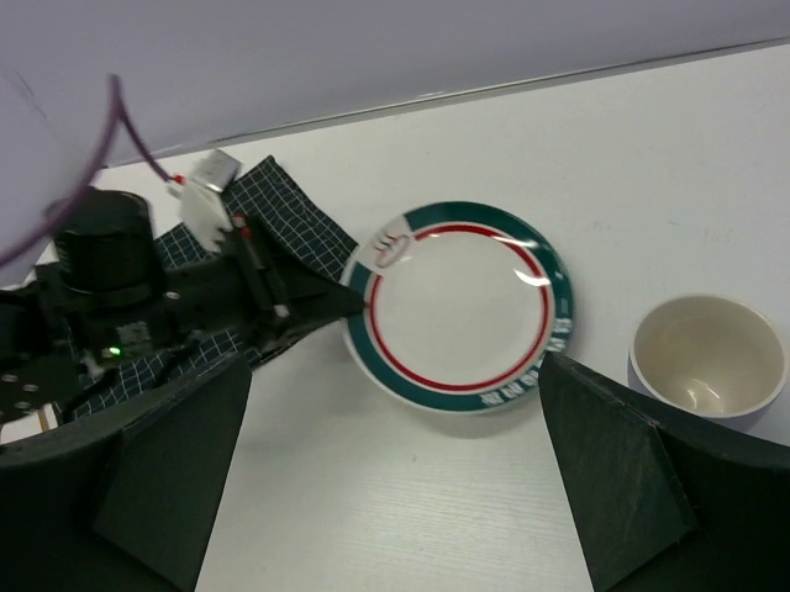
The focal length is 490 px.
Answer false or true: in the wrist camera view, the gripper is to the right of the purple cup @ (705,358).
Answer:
false
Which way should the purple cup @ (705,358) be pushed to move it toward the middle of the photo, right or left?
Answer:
left
